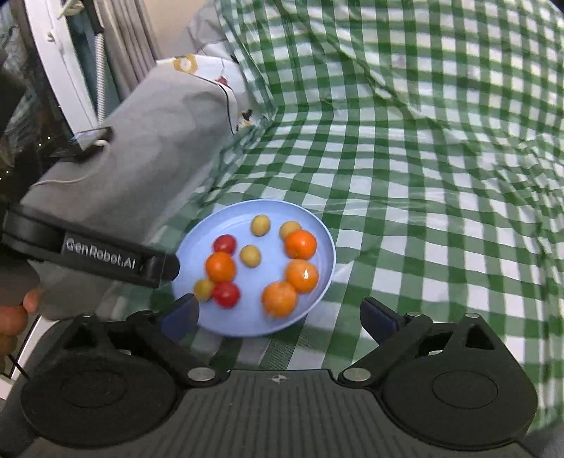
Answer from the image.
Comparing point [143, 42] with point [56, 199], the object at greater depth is point [143, 42].
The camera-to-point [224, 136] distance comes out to 0.537 m.
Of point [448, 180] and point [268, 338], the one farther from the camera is point [448, 180].
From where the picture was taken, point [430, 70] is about 0.421 m away.
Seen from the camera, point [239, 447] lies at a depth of 0.035 m.
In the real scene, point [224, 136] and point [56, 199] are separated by 0.372 m, point to point.
